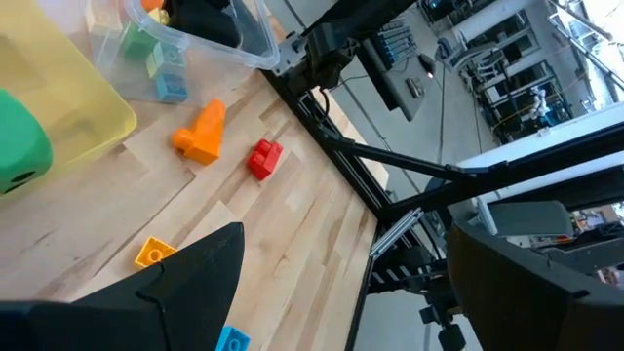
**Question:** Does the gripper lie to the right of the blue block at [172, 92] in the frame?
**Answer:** yes

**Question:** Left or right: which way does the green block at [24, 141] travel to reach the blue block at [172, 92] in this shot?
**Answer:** right

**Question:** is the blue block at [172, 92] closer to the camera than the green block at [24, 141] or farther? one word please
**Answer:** farther

